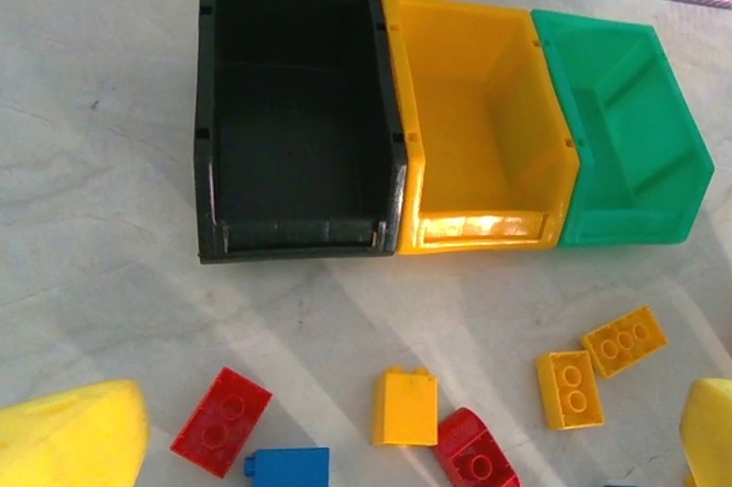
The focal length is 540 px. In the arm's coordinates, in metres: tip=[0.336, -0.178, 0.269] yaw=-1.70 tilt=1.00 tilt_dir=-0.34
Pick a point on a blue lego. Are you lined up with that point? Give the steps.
Blue lego: at (291, 476)
Going straight down, the gripper lands at: (280, 472)
Error right in the image ≈ 0.005 m
Error up in the image ≈ -0.001 m
Image right, in the arm's axes = (cos(yaw), sin(yaw)) = (cos(-1.70), sin(-1.70)) = (-0.129, -0.992)
Image up, in the arm's axes = (-sin(yaw), cos(yaw)) = (0.992, -0.129)
Move = error right · image right + error up · image up = 0.005 · (-0.129, -0.992) + (-0.001) · (0.992, -0.129) = (-0.002, -0.005) m
New position = tip + move = (0.336, -0.178) + (-0.002, -0.005) = (0.334, -0.183) m
Length of the move = √((-0.002)² + (-0.005)²) = 0.005 m
Lined up (within 0.02 m)? 0.005 < 0.02, so yes
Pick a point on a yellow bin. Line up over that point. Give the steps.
Yellow bin: at (489, 138)
Going straight down, the gripper lands at: (280, 472)
Error right in the image ≈ 0.145 m
Error up in the image ≈ 0.254 m
Image right, in the arm's axes = (cos(yaw), sin(yaw)) = (cos(-1.70), sin(-1.70)) = (-0.129, -0.992)
Image up, in the arm's axes = (-sin(yaw), cos(yaw)) = (0.992, -0.129)
Move = error right · image right + error up · image up = 0.145 · (-0.129, -0.992) + 0.254 · (0.992, -0.129) = (0.233, -0.177) m
New position = tip + move = (0.336, -0.178) + (0.233, -0.177) = (0.569, -0.355) m
Length of the move = √(0.233² + (-0.177)²) = 0.293 m
Lined up before the move (within 0.02 m)? 0.293 ≥ 0.02, so no
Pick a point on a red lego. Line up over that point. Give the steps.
Red lego: at (222, 422)
Going straight down, the gripper lands at: (280, 472)
Error right in the image ≈ -0.032 m
Error up in the image ≈ 0.025 m
Image right, in the arm's axes = (cos(yaw), sin(yaw)) = (cos(-1.70), sin(-1.70)) = (-0.129, -0.992)
Image up, in the arm's axes = (-sin(yaw), cos(yaw)) = (0.992, -0.129)
Move = error right · image right + error up · image up = -0.032 · (-0.129, -0.992) + 0.025 · (0.992, -0.129) = (0.029, 0.029) m
New position = tip + move = (0.336, -0.178) + (0.029, 0.029) = (0.365, -0.149) m
Length of the move = √(0.029² + 0.029²) = 0.041 m
Lined up before the move (within 0.02 m)? 0.041 ≥ 0.02, so no
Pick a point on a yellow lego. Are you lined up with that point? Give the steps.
Yellow lego: at (633, 335)
Going straight down, the gripper lands at: (280, 472)
Error right in the image ≈ 0.240 m
Error up in the image ≈ 0.091 m
Image right, in the arm's axes = (cos(yaw), sin(yaw)) = (cos(-1.70), sin(-1.70)) = (-0.129, -0.992)
Image up, in the arm's axes = (-sin(yaw), cos(yaw)) = (0.992, -0.129)
Move = error right · image right + error up · image up = 0.240 · (-0.129, -0.992) + 0.091 · (0.992, -0.129) = (0.059, -0.250) m
New position = tip + move = (0.336, -0.178) + (0.059, -0.250) = (0.395, -0.428) m
Length of the move = √(0.059² + (-0.250)²) = 0.257 m
Lined up (within 0.02 m)? 0.257 ≥ 0.02, so no
